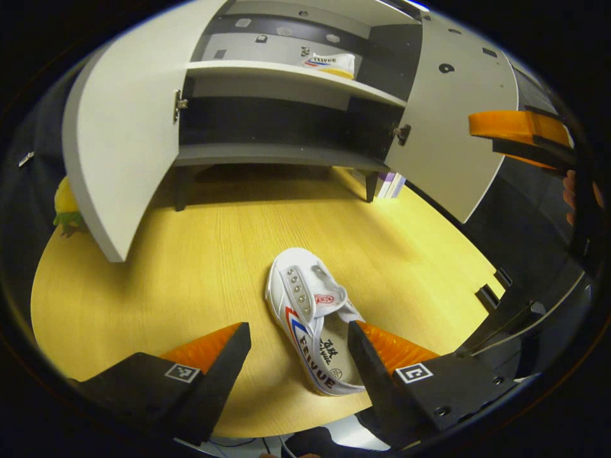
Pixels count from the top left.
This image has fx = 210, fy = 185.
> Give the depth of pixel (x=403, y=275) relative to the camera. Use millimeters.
347
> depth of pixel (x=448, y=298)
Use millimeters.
319
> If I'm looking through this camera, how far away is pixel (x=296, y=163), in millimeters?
354
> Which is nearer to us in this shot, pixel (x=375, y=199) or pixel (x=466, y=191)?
pixel (x=466, y=191)
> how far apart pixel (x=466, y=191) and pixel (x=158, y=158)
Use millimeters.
475
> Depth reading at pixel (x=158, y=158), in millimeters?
181
